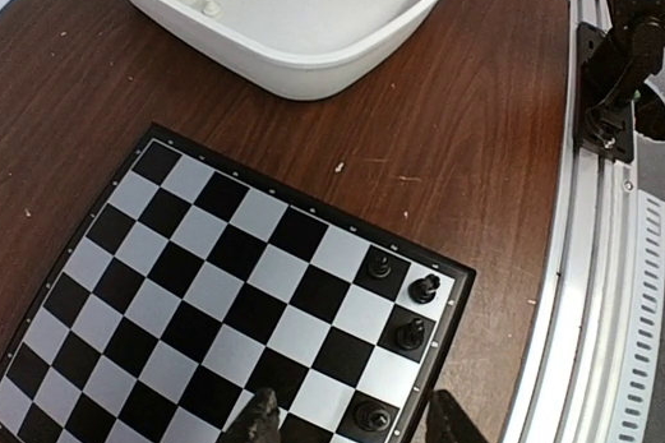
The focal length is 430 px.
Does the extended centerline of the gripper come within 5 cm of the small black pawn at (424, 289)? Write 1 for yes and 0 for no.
0

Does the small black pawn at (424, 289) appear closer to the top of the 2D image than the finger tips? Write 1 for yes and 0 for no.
1.

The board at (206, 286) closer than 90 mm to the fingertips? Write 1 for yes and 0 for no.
0

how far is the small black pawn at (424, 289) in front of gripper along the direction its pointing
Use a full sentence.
The approach-axis offset between the TCP and the small black pawn at (424, 289) is 15.3 cm.

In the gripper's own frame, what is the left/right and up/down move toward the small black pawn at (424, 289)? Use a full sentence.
The in-plane displacement from the gripper axis to the small black pawn at (424, 289) amounts to 4.5 cm to the right and 8.2 cm down.

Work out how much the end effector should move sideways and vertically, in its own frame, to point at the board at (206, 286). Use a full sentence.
The sideways and vertical offset from the gripper's axis to the board at (206, 286) is 9.9 cm to the left and 8.5 cm down.

